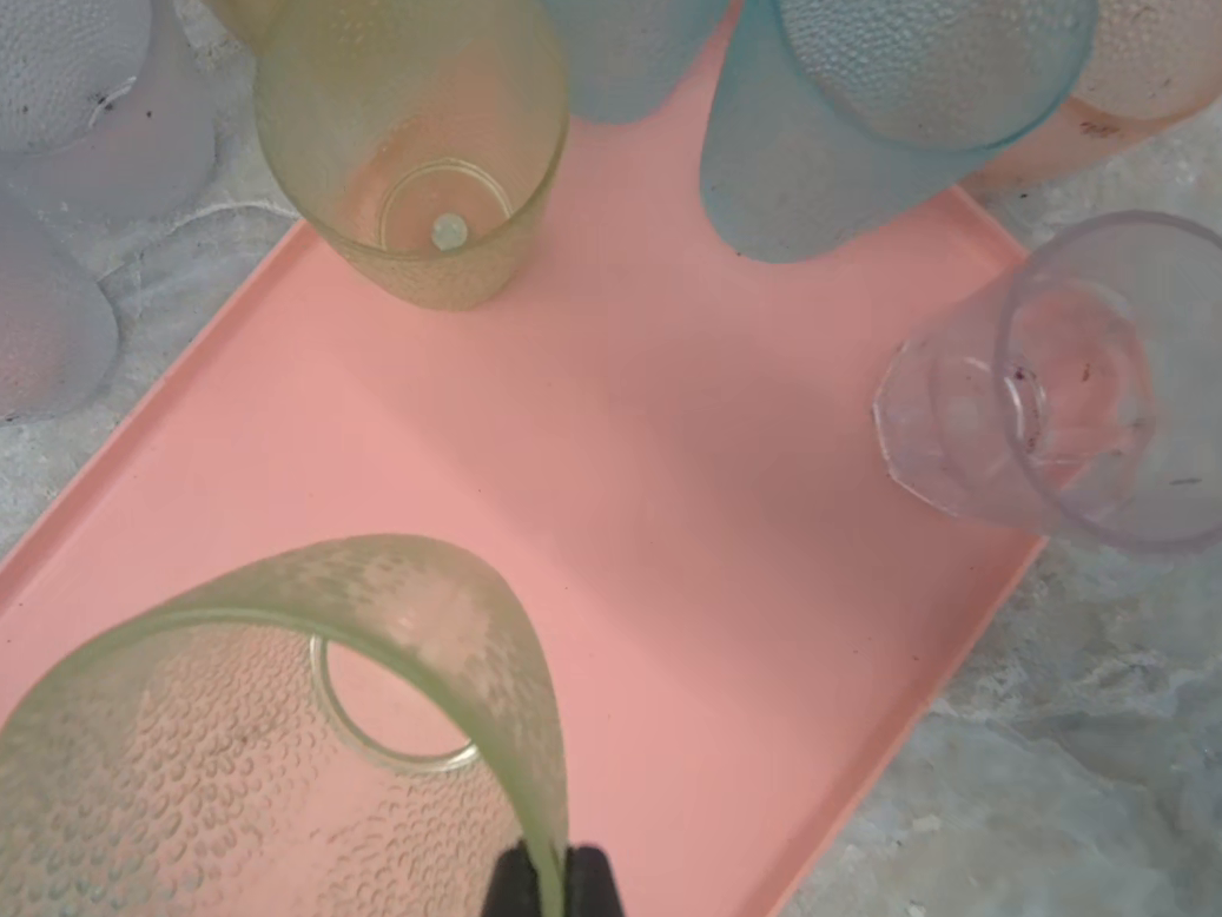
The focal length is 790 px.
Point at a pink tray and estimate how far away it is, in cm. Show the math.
Pixel: (620, 430)
Opposite edges: (210, 324), (860, 800)
Apparent span = sqrt((860 - 210)**2 + (800 - 324)**2) = 806 px
True span ~ 27.3 cm
Depth = focal length * true span / apparent span = 790 * 27.3 / 806 = 26.8 cm
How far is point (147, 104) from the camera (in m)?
0.222
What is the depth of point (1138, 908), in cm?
28.7
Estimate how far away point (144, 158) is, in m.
0.236
